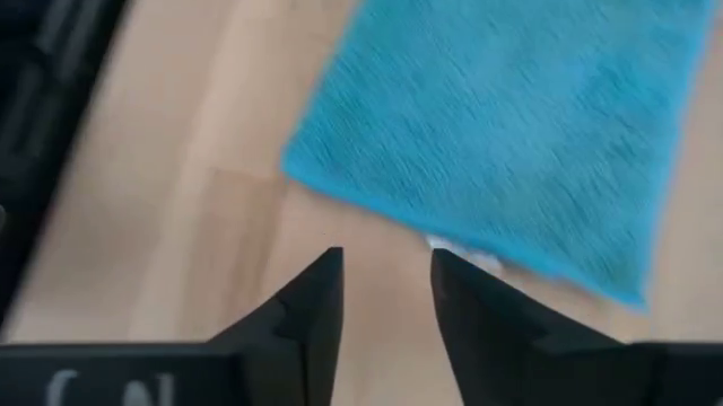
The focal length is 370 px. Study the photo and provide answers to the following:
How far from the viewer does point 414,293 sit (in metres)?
0.149

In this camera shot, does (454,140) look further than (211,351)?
Yes

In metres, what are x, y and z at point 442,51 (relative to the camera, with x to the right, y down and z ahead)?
(0.037, -0.068, 0.165)

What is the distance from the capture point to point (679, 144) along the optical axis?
15.8cm

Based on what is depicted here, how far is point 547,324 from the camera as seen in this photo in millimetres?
61

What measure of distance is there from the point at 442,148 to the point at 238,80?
0.095 m

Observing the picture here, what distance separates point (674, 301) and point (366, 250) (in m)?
0.128

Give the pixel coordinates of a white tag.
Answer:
[484,261]

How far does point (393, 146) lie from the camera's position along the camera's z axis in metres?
0.157

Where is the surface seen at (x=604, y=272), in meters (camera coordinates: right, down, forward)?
(0.101, 0.029, 0.149)

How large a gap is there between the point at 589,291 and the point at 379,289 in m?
0.086

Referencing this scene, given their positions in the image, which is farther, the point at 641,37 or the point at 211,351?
the point at 641,37

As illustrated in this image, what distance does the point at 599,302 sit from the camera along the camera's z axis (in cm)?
14.8

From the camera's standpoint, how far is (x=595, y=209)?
0.504ft

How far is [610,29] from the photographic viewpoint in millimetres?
167

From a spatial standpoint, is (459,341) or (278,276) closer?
(459,341)

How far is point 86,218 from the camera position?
0.508 ft

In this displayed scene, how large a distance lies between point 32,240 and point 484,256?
0.618 feet
